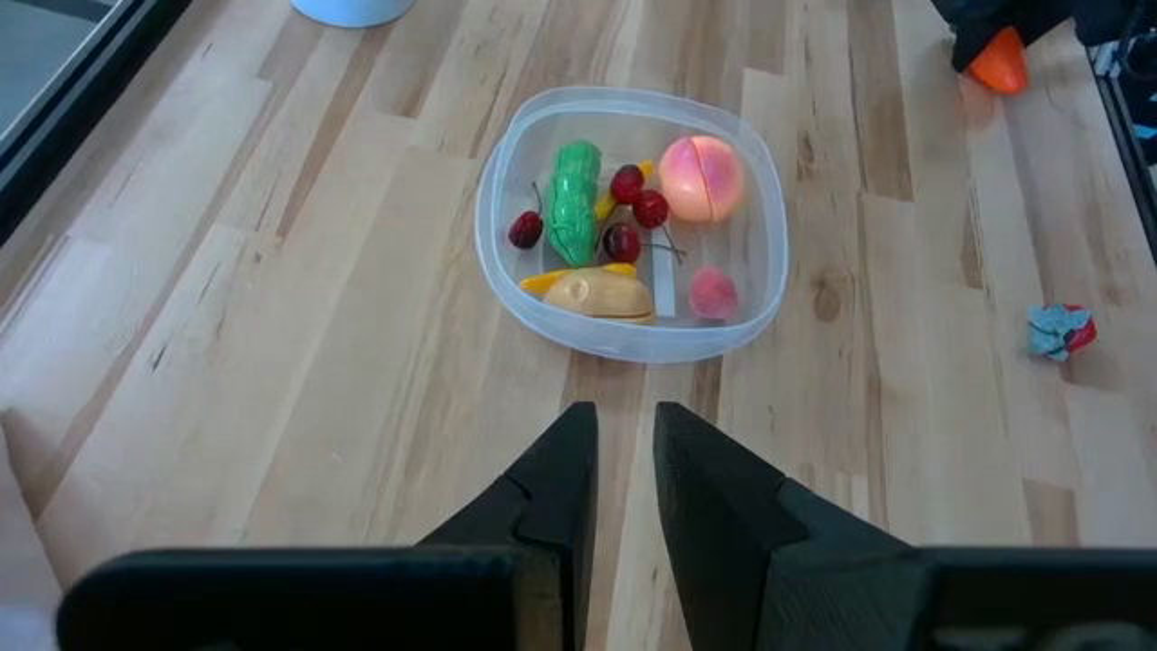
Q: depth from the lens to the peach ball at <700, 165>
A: 34.1 cm
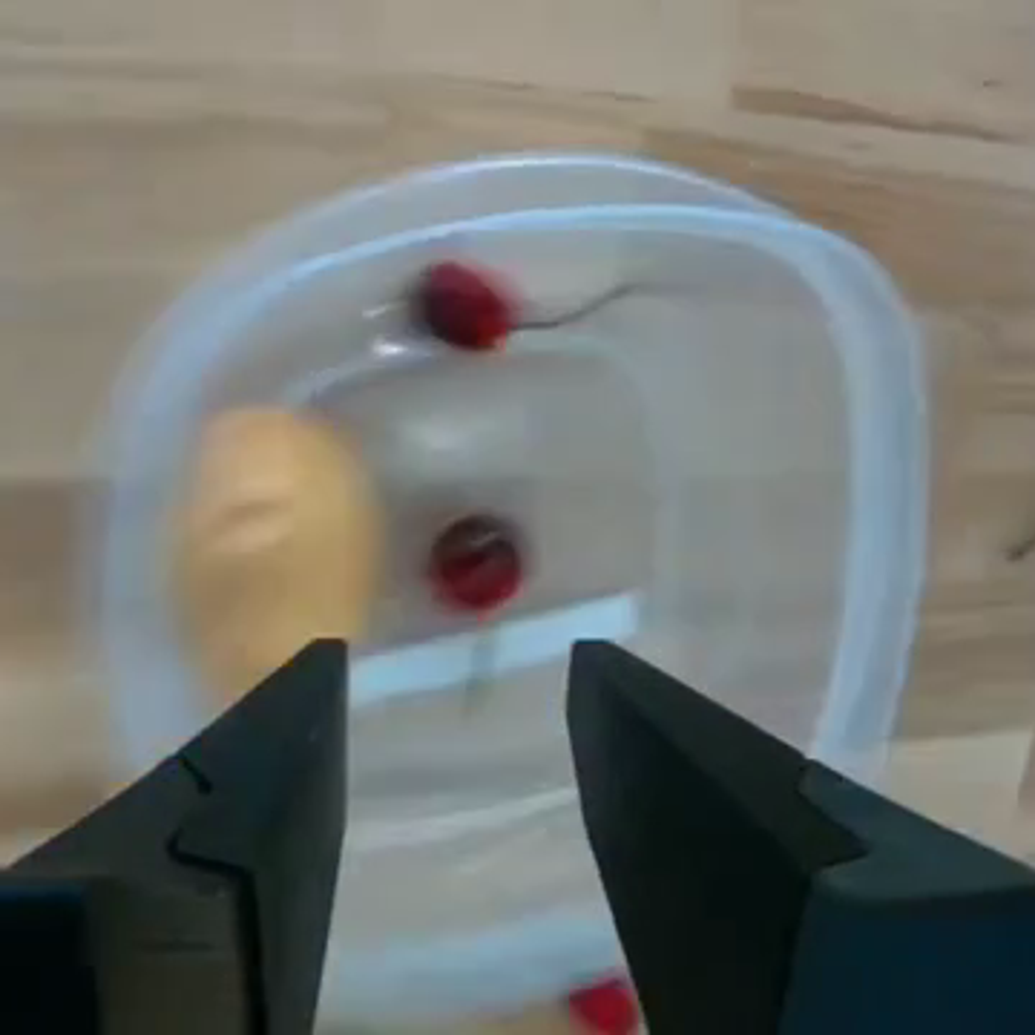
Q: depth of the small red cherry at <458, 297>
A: 20.8 cm
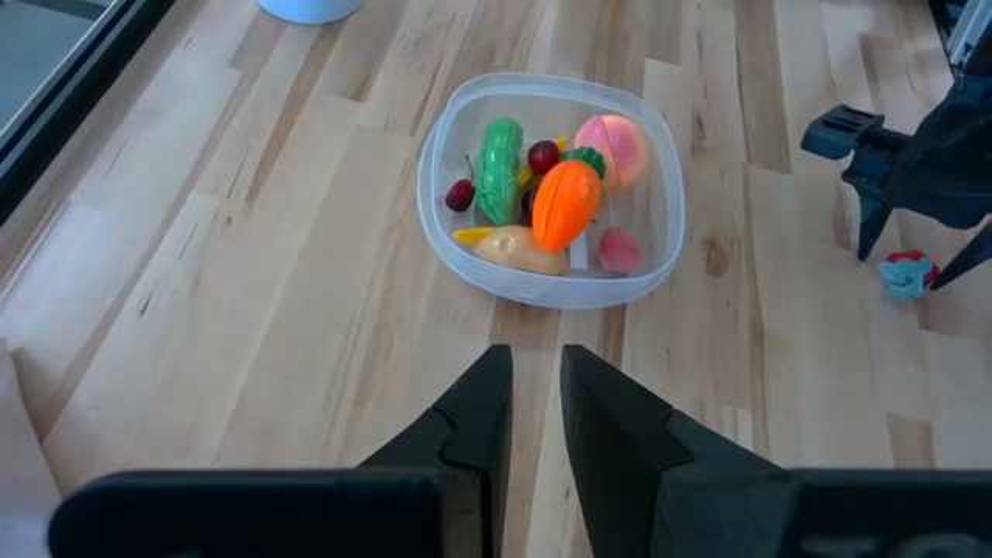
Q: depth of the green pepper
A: 34.8 cm
